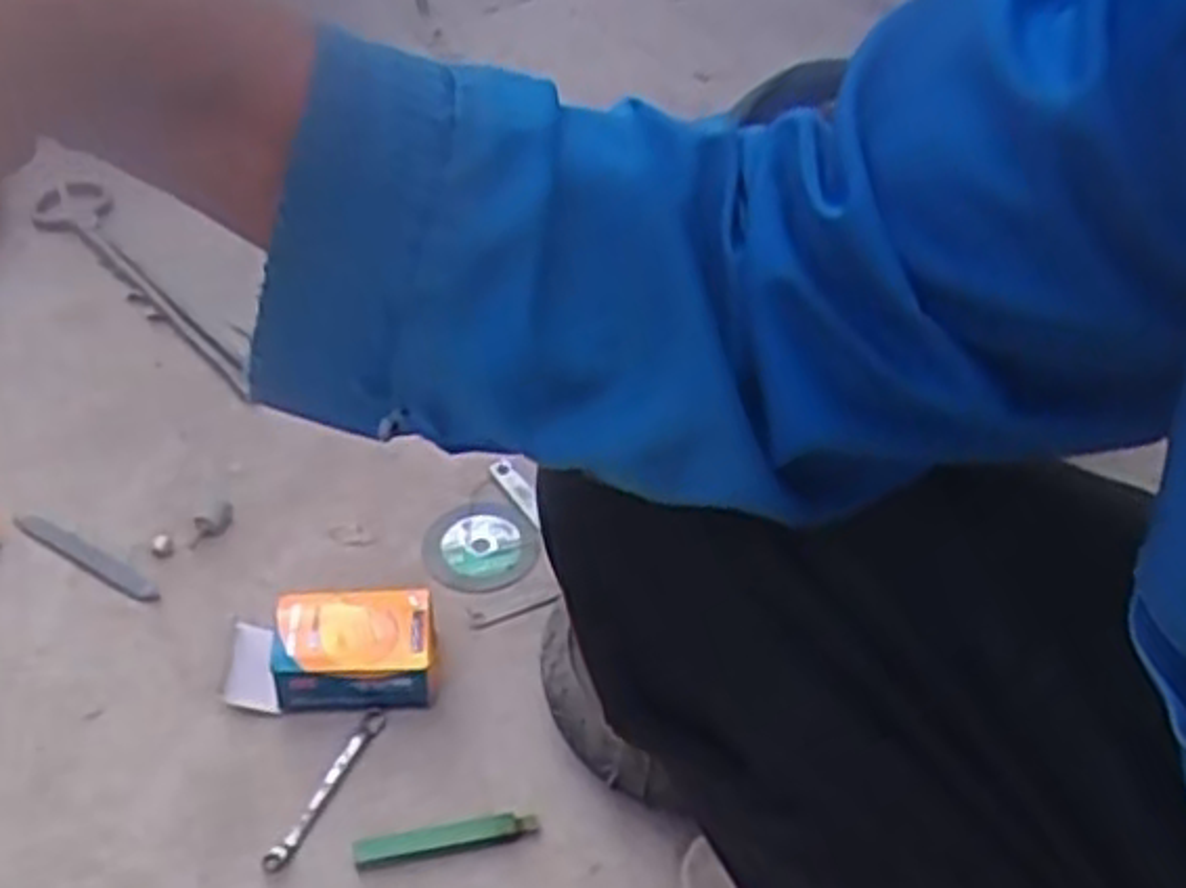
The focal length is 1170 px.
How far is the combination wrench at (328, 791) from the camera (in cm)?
83.2
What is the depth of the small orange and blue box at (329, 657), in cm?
88.3
